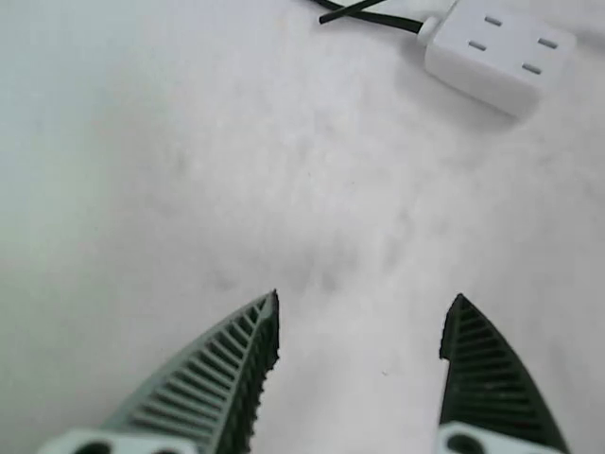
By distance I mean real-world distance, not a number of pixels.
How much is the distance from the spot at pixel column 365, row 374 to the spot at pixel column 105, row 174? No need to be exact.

13 centimeters

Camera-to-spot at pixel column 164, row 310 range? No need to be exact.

16 centimeters

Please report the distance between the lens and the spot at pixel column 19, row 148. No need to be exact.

18 centimeters

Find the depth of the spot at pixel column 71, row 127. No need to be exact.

18 centimeters

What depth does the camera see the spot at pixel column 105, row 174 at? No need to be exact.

17 centimeters

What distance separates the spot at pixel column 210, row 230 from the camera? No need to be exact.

17 centimeters

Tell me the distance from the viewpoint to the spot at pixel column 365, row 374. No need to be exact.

15 centimeters

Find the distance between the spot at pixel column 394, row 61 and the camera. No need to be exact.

17 centimeters

